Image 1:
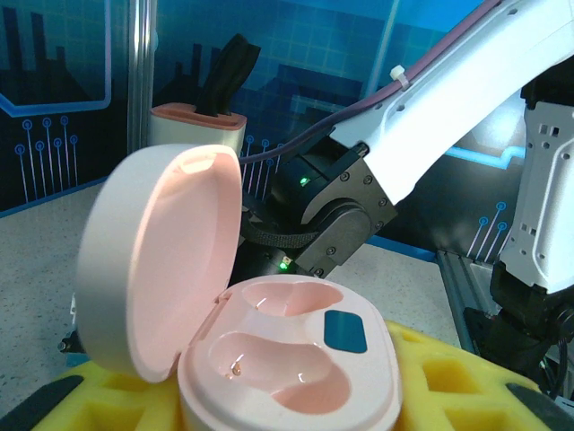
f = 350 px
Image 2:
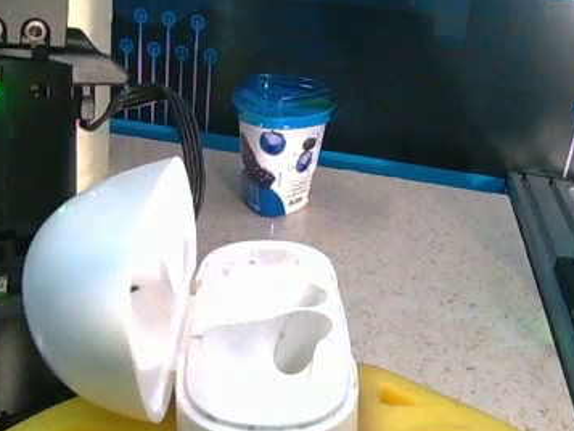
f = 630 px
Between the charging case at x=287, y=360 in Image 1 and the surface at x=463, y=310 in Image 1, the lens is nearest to the charging case at x=287, y=360 in Image 1.
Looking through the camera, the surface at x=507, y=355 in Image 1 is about 16.6 in away.
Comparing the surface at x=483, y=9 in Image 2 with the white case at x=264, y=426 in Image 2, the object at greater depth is the surface at x=483, y=9 in Image 2.
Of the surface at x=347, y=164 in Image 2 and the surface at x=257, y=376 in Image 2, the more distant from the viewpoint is the surface at x=347, y=164 in Image 2.
